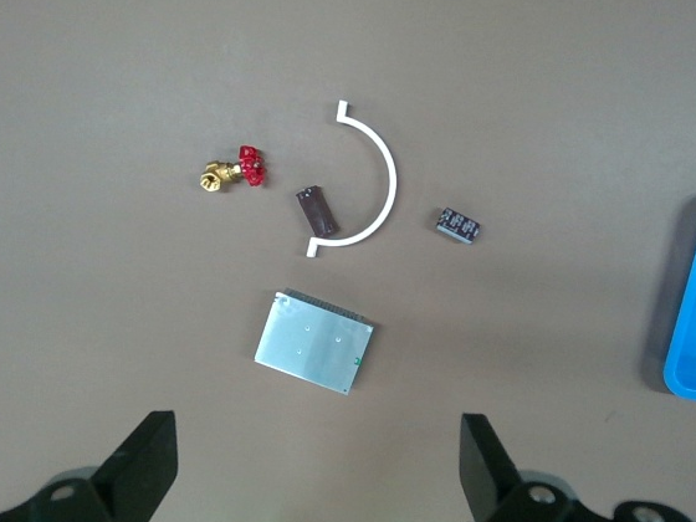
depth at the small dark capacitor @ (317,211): 60.8 centimeters
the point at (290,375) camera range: 66.5 centimeters
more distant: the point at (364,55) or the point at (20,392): the point at (20,392)
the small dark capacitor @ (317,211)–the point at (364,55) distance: 20.3 centimeters
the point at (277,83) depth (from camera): 60.7 centimeters
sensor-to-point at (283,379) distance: 66.6 centimeters
